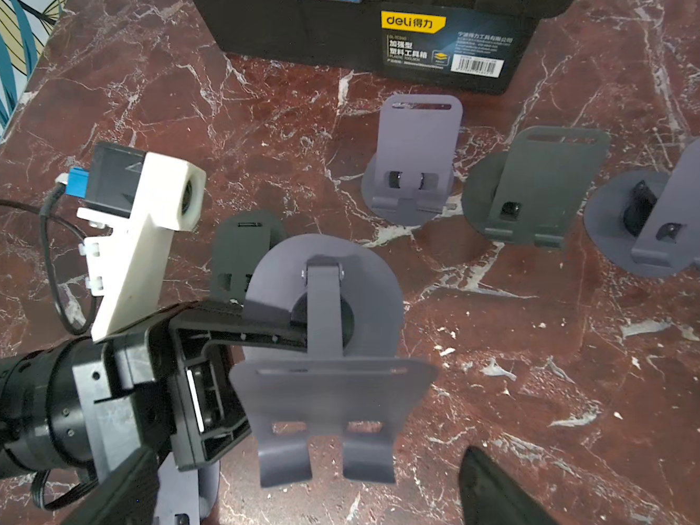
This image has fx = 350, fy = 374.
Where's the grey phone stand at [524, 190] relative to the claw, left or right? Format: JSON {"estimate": "right"}
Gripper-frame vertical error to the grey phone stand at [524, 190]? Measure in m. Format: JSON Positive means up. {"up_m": 0.015}
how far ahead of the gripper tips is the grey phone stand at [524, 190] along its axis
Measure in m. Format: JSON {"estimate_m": 0.199}
